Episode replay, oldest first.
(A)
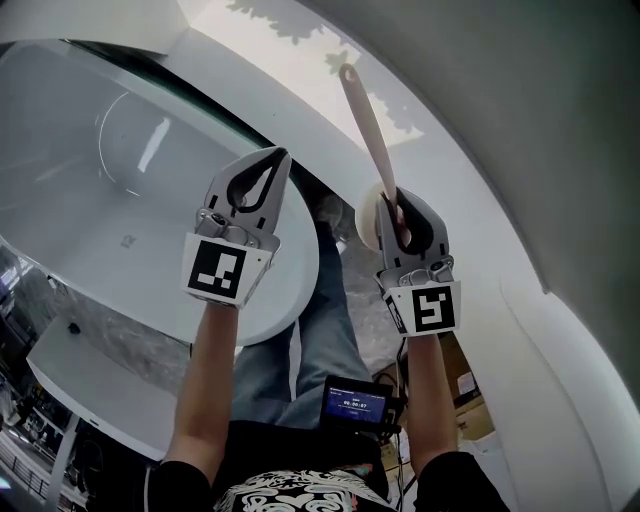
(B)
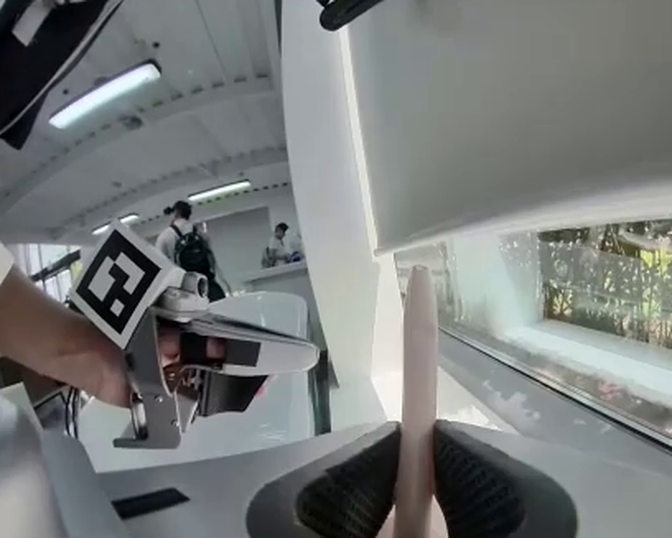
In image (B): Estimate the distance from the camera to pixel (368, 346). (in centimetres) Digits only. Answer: 63.0
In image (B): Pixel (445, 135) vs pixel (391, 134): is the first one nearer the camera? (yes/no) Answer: yes
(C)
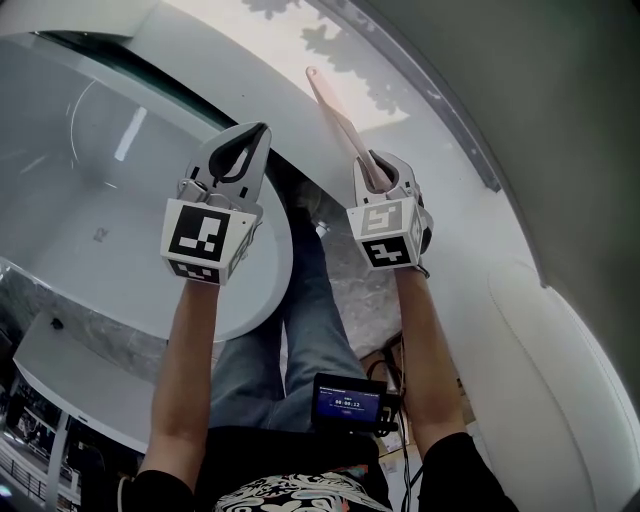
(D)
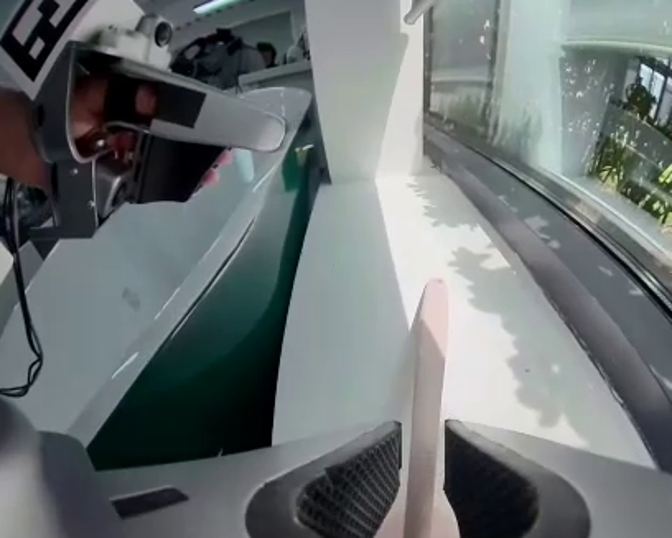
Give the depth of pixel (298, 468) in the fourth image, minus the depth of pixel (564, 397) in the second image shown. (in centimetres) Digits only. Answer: -16.6
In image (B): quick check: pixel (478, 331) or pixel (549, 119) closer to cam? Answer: pixel (549, 119)
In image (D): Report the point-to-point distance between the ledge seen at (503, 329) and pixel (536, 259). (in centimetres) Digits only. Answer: 10.4
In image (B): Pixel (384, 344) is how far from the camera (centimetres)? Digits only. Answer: 63.1
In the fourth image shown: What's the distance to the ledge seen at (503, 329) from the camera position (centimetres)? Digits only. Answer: 19.3
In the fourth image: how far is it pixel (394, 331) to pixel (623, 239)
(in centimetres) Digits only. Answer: 29.8
